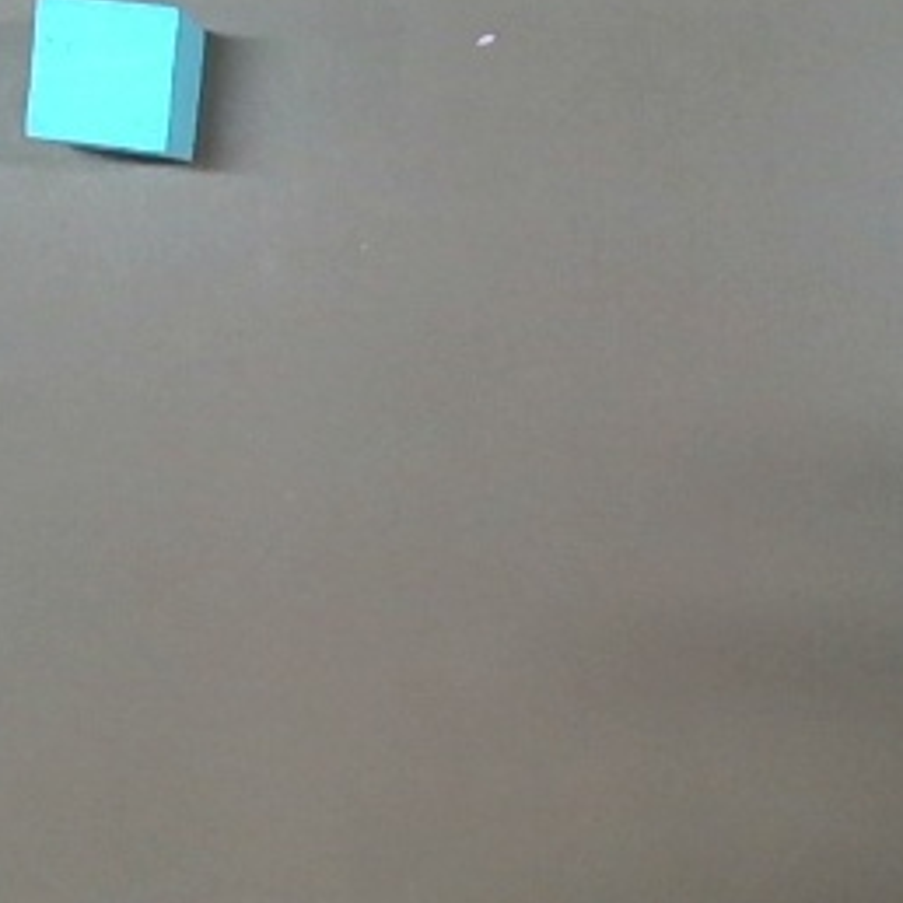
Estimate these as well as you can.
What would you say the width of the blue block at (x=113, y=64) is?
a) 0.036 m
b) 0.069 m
b)
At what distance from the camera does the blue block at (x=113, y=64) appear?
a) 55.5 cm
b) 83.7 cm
a)
